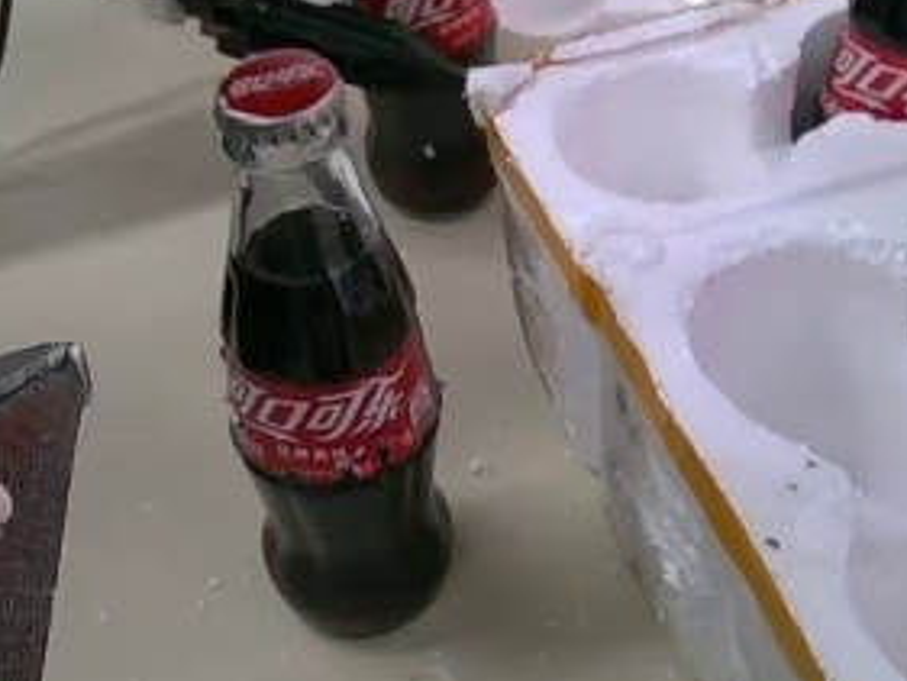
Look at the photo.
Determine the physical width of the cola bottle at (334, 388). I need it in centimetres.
Close to 4.8 centimetres.
